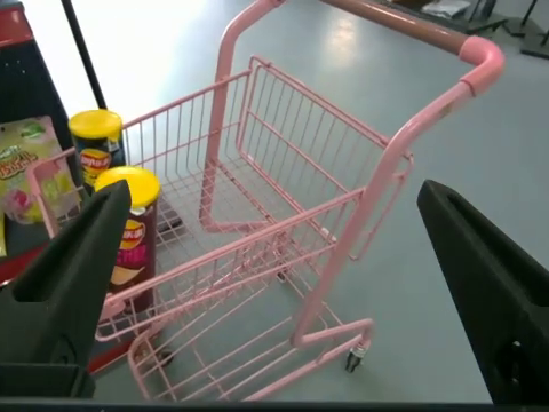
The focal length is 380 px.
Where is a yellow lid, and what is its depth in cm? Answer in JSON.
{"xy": [93, 124], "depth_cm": 49.5}
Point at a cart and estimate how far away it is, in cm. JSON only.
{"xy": [281, 161], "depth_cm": 163.2}
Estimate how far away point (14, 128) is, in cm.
67.9
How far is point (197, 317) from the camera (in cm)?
111.9
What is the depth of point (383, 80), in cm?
222.9
